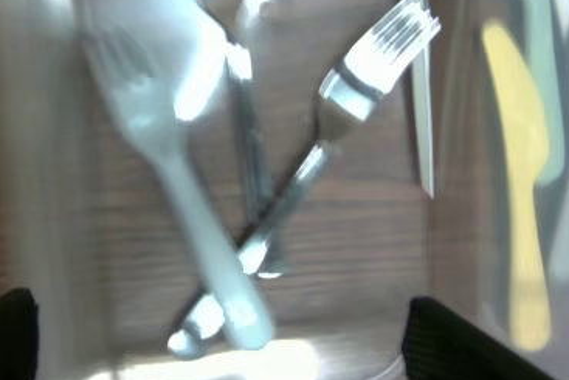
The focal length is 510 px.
how far away is the pale plastic utensil seen at <520, 103> from the camera in this shot
Measure in centimetres. Digits only.
Answer: 24.2
Tell me the sideways offset of the pale plastic utensil seen at <520, 103> relative to the end effector. Measure in centimetres.
Answer: right: 14.4
